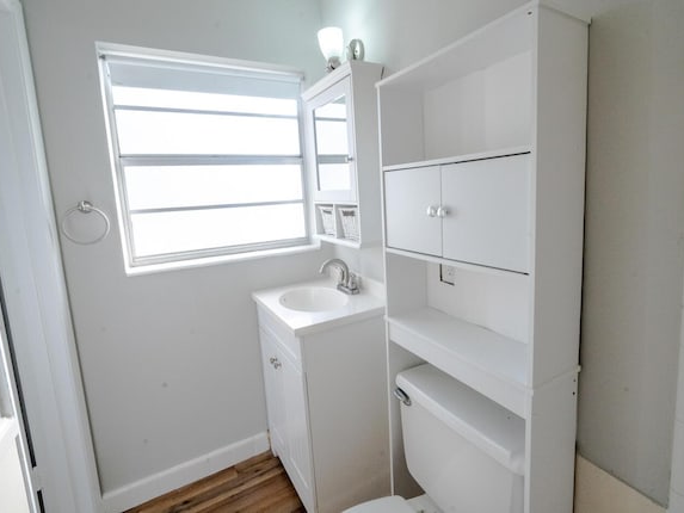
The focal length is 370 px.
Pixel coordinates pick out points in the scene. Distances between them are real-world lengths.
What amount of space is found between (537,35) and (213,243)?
6.01 ft

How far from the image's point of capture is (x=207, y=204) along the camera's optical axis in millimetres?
2083

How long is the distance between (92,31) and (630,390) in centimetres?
233

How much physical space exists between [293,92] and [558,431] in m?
2.06

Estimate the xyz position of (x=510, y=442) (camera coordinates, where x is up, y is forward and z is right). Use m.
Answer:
(-0.50, 0.96, 0.45)

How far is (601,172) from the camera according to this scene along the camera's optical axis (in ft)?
2.84

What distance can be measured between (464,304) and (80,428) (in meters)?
1.67

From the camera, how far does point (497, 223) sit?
3.01 feet

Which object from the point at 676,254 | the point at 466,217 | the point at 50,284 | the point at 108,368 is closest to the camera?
the point at 676,254

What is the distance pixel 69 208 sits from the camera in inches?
64.4

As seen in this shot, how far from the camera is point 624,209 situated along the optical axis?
83 cm

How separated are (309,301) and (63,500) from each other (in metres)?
1.37

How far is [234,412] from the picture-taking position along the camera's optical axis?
2063mm

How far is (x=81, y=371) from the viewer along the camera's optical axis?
172 cm

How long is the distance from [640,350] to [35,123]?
2.13 m

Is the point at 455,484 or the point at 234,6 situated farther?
the point at 234,6

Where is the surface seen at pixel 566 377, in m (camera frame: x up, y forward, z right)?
(-0.31, 0.93, 0.58)

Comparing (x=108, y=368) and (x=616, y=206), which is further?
(x=108, y=368)

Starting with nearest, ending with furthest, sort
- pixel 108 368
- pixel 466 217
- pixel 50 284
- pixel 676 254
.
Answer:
pixel 676 254
pixel 466 217
pixel 50 284
pixel 108 368

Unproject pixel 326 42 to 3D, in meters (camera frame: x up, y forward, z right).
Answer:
(1.03, 1.76, -0.07)

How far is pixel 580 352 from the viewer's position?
3.16ft

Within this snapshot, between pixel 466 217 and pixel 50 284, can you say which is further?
pixel 50 284

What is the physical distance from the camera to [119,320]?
5.84ft
